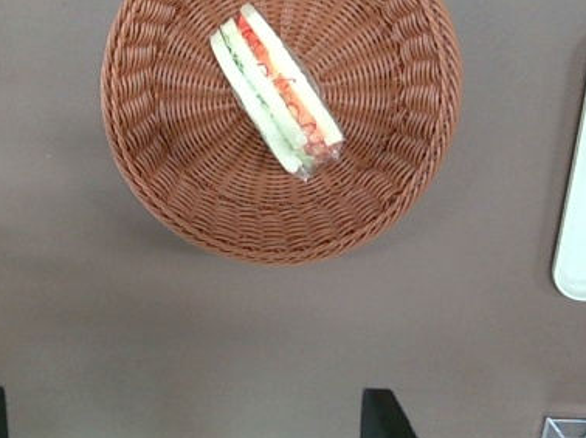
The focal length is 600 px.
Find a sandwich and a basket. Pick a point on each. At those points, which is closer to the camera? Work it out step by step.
Sandwich: at (276, 92), depth ≈ 45.1 cm
Basket: at (182, 11), depth ≈ 51.2 cm
Compare the depths: 45.1 < 51.2
Closer to the camera: sandwich
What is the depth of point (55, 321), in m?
0.626
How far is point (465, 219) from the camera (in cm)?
57.8
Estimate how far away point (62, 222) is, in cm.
59.0
